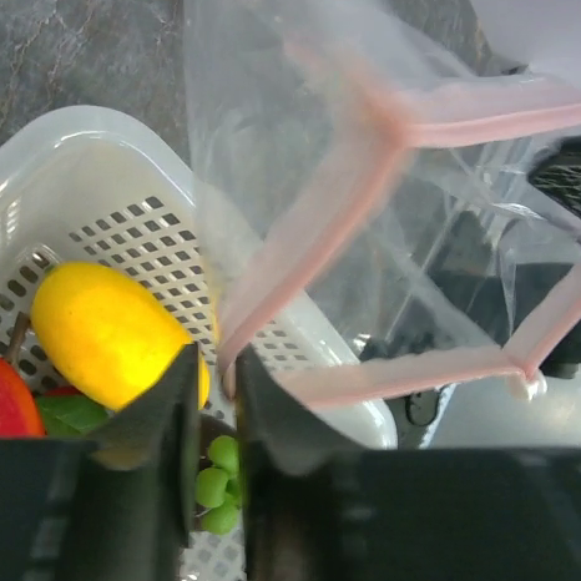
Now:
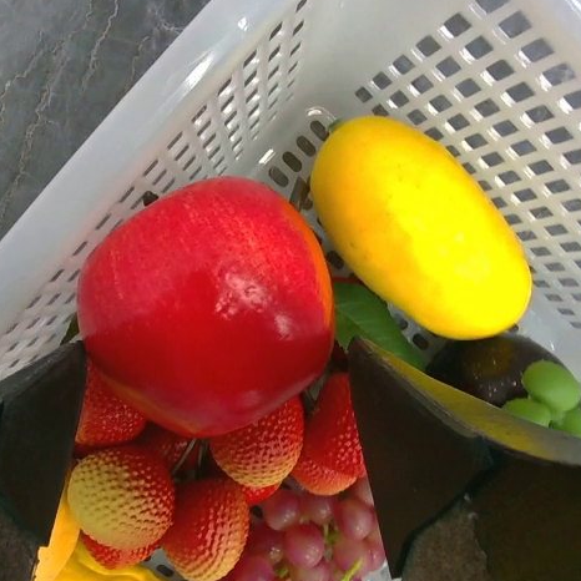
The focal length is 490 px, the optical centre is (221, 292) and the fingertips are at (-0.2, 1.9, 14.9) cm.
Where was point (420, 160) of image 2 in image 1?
[118, 304]
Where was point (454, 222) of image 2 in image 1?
[146, 348]
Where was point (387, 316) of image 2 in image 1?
[105, 418]
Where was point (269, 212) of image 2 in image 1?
out of view
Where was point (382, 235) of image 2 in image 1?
[92, 360]
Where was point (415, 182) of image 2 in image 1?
[115, 321]
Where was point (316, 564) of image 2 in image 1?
out of view
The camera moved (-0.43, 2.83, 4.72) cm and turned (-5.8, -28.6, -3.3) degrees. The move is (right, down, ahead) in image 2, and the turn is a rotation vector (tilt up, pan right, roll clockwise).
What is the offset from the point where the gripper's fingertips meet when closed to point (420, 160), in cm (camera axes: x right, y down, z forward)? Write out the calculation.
Same point in image 1: (118, 304)
Lens distortion: small
Without the rotation = (118, 304) rotated by (5.8, 28.6, 3.3) degrees = (369, 254)
Shift in y = 254 - 160 = 94 px
Pixels from centre = 254 - 292 = -38 px
Depth = (focal length · move down - pixels from centre · move ahead) / shift = (490 · 2.83 - (-38) · 4.72) / 94 = (1386.7 - (-179.36)) / 94 = 1566.06 / 94 = 16.7 cm
Right of the camera = (x - centre x) · depth / focal length = (420 - 221) · 16.7 / 490 = 6.8 cm
Down from the camera = (y - centre y) · depth / focal length = (160 - 292) · 16.7 / 490 = -4.5 cm
From the fingertips = (right, down, depth) - fingertips = (6.8, -4.5, 16.7) - (-0.2, 1.9, 14.9) = (7.0, -6.4, 1.8) cm
Would closing now pinch that exact spot? no
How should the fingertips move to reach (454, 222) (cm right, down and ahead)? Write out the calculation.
Same point in image 1: (146, 348)
Lens distortion: small
Without the rotation = (146, 348) rotated by (5.8, 28.6, 3.3) degrees = (396, 301)
Shift in y = 301 - 222 = 79 px
Pixels from centre = 301 - 292 = 9 px
Depth = (focal length · move down - pixels from centre · move ahead) / shift = (490 · 2.83 - 9 · 4.72) / 79 = (1386.7 - 42.48) / 79 = 1344.22 / 79 = 17.0 cm
Right of the camera = (x - centre x) · depth / focal length = (454 - 221) · 17.0 / 490 = 8.1 cm
Down from the camera = (y - centre y) · depth / focal length = (222 - 292) · 17.0 / 490 = -2.4 cm
From the fingertips = (right, down, depth) - fingertips = (8.1, -2.4, 17.0) - (-0.2, 1.9, 14.9) = (8.3, -4.3, 2.1) cm
Would closing now pinch that exact spot? no
